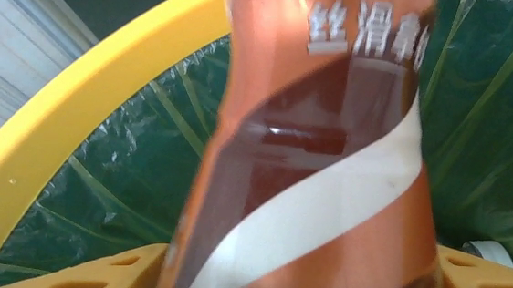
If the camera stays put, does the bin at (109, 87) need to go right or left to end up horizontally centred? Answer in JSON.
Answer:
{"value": "right"}
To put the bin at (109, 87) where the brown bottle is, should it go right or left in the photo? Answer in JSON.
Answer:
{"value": "right"}
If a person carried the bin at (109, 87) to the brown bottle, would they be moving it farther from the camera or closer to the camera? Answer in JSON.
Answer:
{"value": "closer"}
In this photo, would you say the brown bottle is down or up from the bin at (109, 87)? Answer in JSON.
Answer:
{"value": "down"}
